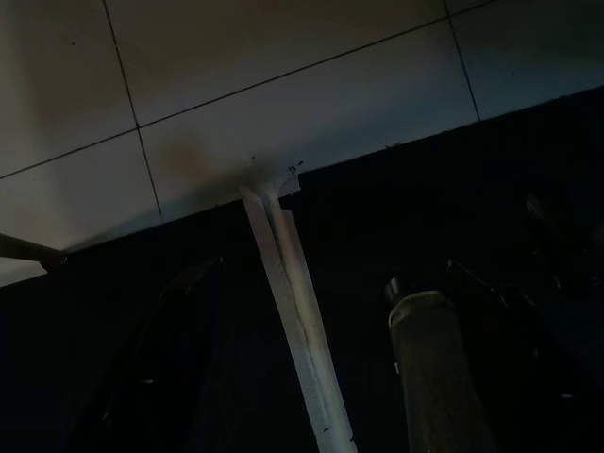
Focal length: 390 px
I need to know: is pixel x=332, y=359 over 1600 mm from the camera?
A) No B) Yes
A) No
What is the distance between the camera and pixel x=333, y=393?
A) 1222 mm B) 2381 mm C) 4637 mm D) 627 mm
D) 627 mm
How far off is pixel x=406, y=40 from whoever took this picture?
A) 378 mm B) 236 mm C) 606 mm D) 971 mm
C) 606 mm
How far back from the lens is pixel x=258, y=208?
A) 374 mm B) 1898 mm C) 1104 mm D) 642 mm
D) 642 mm
What depth does the camera see pixel x=109, y=192 at?
A) 691 mm B) 347 mm C) 175 mm
A) 691 mm
i need the depth for pixel x=1, y=23
A) 3057 mm B) 6240 mm C) 734 mm D) 1498 mm
C) 734 mm
Checking: how far is pixel x=263, y=364 from my camera right now?
A) 644 mm B) 299 mm
A) 644 mm
